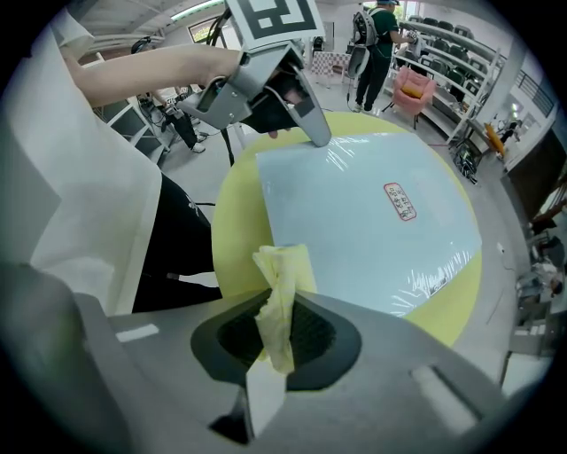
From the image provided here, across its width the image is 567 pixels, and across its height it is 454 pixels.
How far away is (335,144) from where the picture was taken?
0.17 metres

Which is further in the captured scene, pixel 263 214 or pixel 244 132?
pixel 244 132

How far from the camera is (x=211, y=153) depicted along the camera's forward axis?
4.764ft

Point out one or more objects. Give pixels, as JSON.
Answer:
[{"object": "cloth", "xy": [284, 265]}]

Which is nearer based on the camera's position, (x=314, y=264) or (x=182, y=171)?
(x=314, y=264)

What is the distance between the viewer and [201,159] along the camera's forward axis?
56.92 inches

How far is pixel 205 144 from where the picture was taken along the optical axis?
1555mm

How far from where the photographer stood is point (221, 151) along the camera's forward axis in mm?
1437

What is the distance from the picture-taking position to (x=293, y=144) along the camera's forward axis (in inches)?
6.93

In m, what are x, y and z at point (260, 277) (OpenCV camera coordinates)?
(-0.026, 0.071, 0.166)

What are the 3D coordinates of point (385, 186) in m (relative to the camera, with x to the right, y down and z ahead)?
(0.125, -0.044, 0.131)

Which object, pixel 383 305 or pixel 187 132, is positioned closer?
pixel 383 305

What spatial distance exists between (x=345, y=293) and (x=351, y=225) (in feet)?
0.22

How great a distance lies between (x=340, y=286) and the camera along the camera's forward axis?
0.361 ft

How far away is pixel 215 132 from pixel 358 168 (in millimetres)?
2237

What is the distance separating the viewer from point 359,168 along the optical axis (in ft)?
0.48

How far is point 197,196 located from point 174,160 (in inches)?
39.12

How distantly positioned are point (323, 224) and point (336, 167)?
0.263 feet
